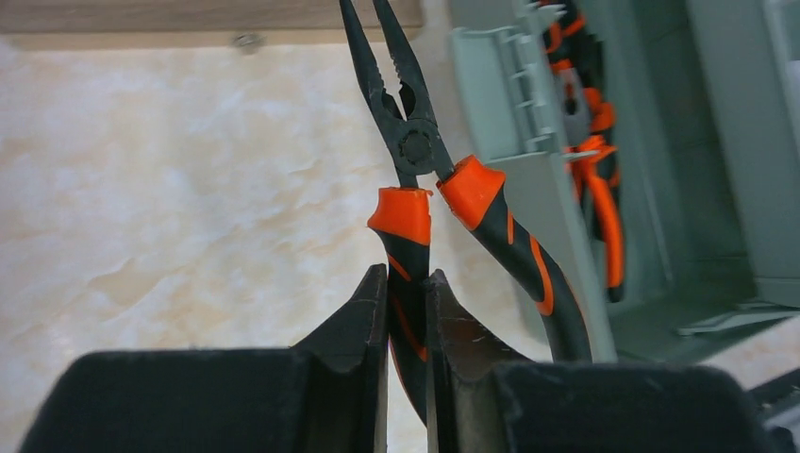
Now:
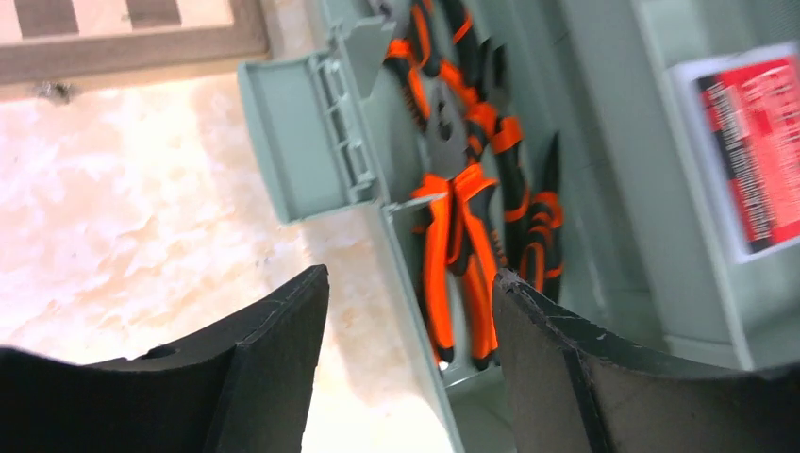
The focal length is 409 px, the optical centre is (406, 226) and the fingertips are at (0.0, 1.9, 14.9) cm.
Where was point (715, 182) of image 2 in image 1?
out of view
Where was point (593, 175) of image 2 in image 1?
[670, 159]
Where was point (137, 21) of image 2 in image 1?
out of view
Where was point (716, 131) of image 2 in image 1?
out of view
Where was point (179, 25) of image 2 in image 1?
out of view
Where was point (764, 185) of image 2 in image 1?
out of view
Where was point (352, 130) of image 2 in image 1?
[538, 93]
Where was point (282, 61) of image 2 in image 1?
[474, 32]
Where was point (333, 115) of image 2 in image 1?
[520, 79]
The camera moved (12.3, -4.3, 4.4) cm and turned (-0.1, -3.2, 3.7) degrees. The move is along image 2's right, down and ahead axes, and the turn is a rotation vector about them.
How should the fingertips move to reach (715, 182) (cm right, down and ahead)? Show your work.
Match in image 1: out of view, so can't triangulate
Depth: about 19.9 cm
Right of the camera: about 15.3 cm
Down from the camera: about -2.2 cm
From the fingertips = (right, down, depth) - fingertips = (15.3, -2.2, 19.9) - (0.0, 1.9, 14.9) = (15.3, -4.1, 5.0) cm
Between the fingers? no
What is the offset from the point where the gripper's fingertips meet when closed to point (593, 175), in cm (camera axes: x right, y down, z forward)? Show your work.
Match in image 1: (670, 159)
Lens distortion: small
With the camera's turn undone = (670, 159) rotated by (0.1, 3.2, -3.7) degrees = (699, 137)
Disparity in x = 699 - 593 = 106 px
Pixels from centre = 699 - 406 = 293 px
Depth = (focal length * move right - pixels from centre * move ahead) / disparity = (409 * 12.3 - 293 * 4.4) / 106 = (5030.7 - 1289.2) / 106 = 3741.5 / 106 = 35.3 cm
Right of the camera: about 16.3 cm
Down from the camera: about -4.5 cm
From the fingertips = (right, down, depth) - fingertips = (16.3, -4.5, 35.3) - (0.0, 1.9, 14.9) = (16.3, -6.4, 20.4) cm
Between the fingers? no
